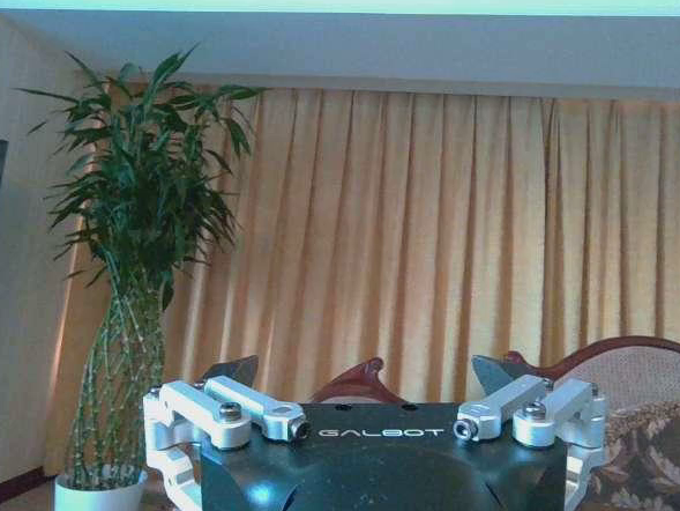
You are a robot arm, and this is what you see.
How much distance separates the camera from the surface at (358, 220) in feet? Just the number.
8
Pick the farther one: the surface at (248, 115) or the surface at (622, 372).
surface at (248, 115)
Compute the depth of the surface at (610, 201) in camera coordinates. (in feet) Just the number.
8
